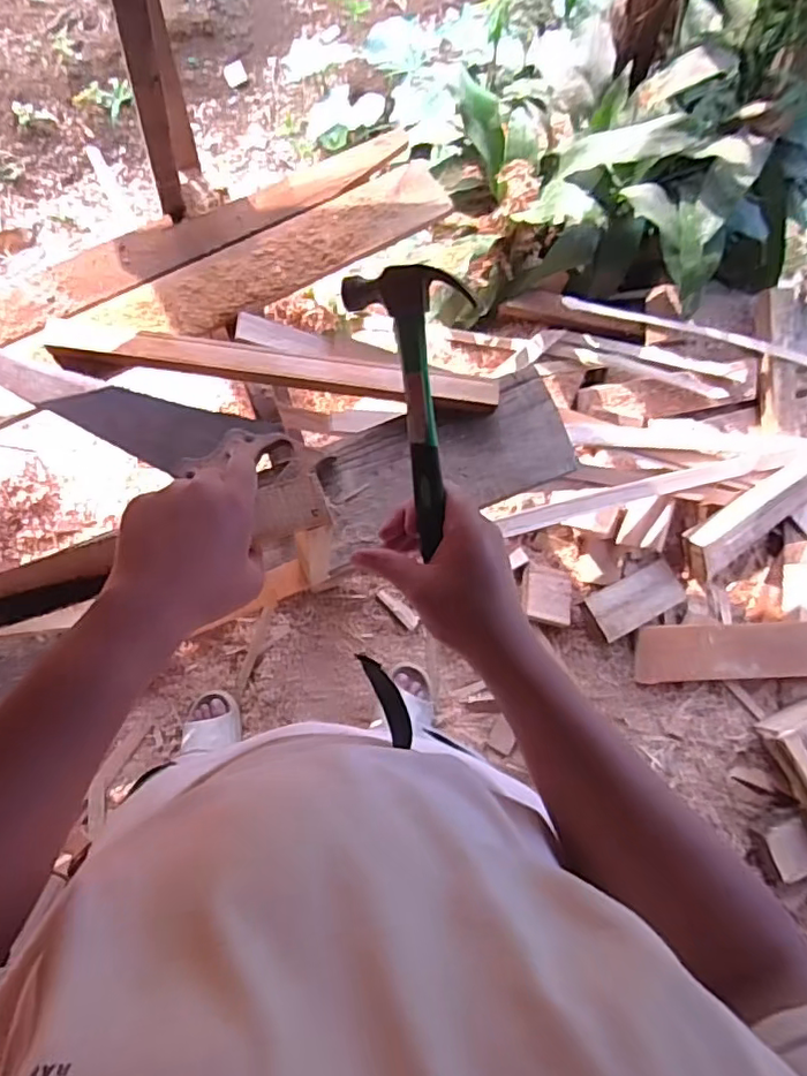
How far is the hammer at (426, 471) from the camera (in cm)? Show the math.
Edges: (344, 277), (430, 560)
Actual size parallel to the image plane ≈ 20.9 cm
Apparent size = √((430 − 344)² + (560 − 277)²) = 296 px
Focal length ≈ 650 px
Distance from the camera = focal length × actual size ÷ apparent size = 650 × 20.9 ÷ 296 = 45.9 cm
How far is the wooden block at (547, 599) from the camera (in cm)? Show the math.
Edges: (547, 565), (547, 626)
Actual size parallel to the image plane ≈ 13.2 cm
Apparent size = 626 − 565 = 61 px
Distance from the camera = focal length × actual size ÷ apparent size = 650 × 13.2 ÷ 61 = 140.7 cm
